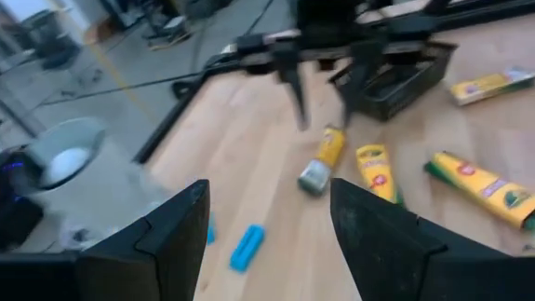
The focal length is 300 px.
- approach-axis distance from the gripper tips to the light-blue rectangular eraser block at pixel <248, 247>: 0.19 metres.
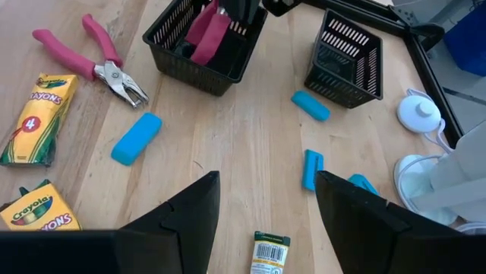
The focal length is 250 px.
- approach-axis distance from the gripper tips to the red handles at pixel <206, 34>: 0.20 metres.
